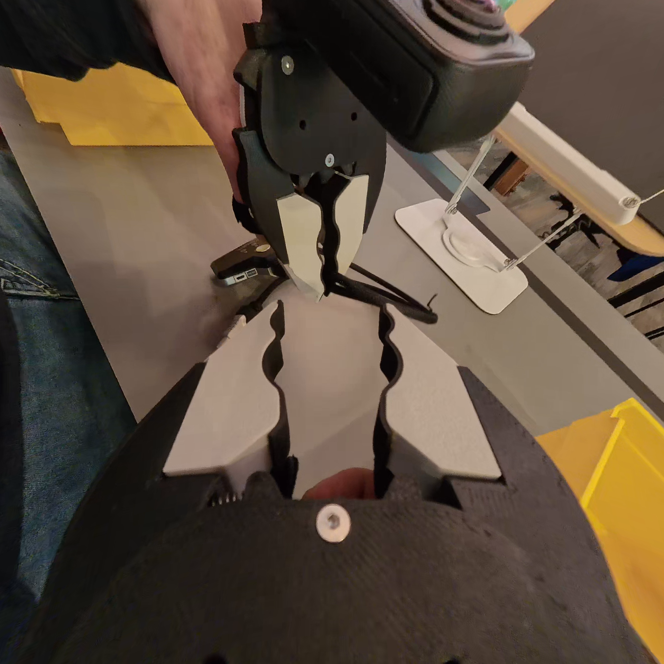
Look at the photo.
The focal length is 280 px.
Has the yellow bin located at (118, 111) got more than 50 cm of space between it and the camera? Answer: No.
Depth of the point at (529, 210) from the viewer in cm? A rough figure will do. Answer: Roughly 250 cm.
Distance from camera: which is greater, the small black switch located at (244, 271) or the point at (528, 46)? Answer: The small black switch located at (244, 271).
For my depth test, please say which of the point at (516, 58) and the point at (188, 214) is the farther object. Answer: The point at (188, 214).
